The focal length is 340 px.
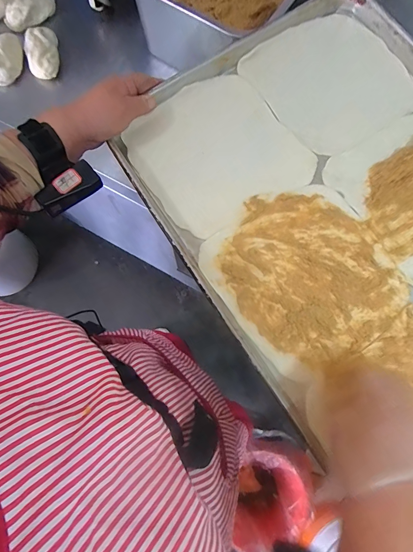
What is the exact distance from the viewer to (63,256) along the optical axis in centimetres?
131.0

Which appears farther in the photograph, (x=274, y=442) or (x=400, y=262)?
(x=274, y=442)

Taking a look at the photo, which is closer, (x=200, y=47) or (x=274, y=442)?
(x=200, y=47)

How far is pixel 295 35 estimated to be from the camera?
18.51 inches

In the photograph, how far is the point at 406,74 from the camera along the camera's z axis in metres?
0.47

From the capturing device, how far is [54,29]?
2.159 feet

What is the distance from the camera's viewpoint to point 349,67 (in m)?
0.47

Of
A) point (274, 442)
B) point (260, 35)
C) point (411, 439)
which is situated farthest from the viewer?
point (274, 442)

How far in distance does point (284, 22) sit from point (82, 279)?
1142 millimetres

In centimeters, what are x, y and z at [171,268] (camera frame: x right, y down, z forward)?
(-12.9, -2.9, 125.2)

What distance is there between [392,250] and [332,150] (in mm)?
144

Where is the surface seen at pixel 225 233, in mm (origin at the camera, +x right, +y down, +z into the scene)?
(22, -50, 407)

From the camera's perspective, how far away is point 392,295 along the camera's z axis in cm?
39.2

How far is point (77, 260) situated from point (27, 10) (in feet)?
2.79

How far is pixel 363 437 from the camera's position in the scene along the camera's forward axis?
0.28 metres

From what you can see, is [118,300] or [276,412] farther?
[118,300]

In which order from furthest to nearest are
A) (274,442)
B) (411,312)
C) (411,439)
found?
(274,442)
(411,312)
(411,439)

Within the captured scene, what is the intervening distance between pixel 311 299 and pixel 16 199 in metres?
0.34

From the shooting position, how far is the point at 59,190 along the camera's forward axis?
36.9 cm

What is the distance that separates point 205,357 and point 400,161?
1.00 m

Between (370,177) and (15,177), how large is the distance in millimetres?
401

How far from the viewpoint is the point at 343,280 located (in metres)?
0.40

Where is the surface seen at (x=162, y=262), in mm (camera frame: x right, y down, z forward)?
(-161, -49, 1238)
